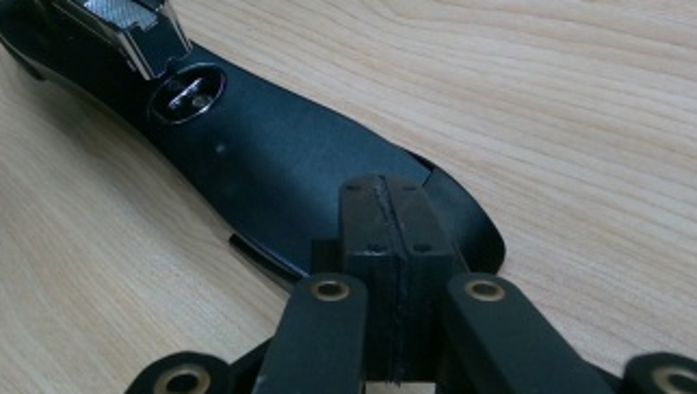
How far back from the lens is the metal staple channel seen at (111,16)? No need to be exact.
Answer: 134 mm
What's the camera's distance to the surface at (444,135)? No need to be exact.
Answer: 148 mm
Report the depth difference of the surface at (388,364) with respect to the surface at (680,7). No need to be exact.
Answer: -84 mm
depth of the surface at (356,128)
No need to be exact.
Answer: 127 mm
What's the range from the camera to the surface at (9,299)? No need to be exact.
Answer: 138 mm
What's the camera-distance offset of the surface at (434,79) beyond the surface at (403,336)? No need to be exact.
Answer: 83 mm
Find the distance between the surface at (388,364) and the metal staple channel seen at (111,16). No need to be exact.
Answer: 124 mm
